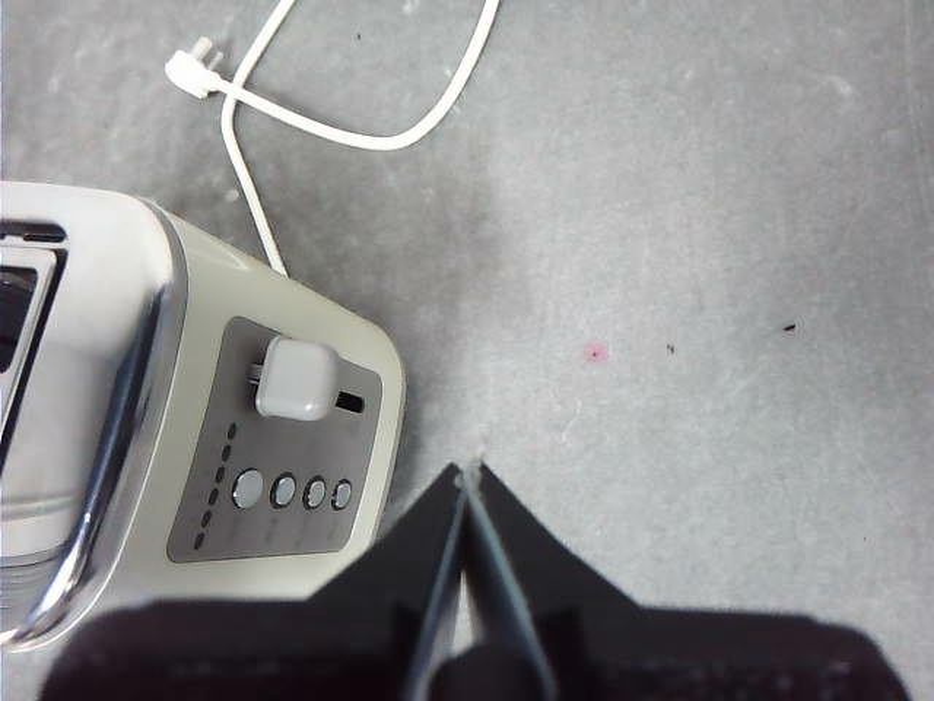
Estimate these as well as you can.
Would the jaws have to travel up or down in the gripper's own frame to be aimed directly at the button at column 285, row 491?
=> down
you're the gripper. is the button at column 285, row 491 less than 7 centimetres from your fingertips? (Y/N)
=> N
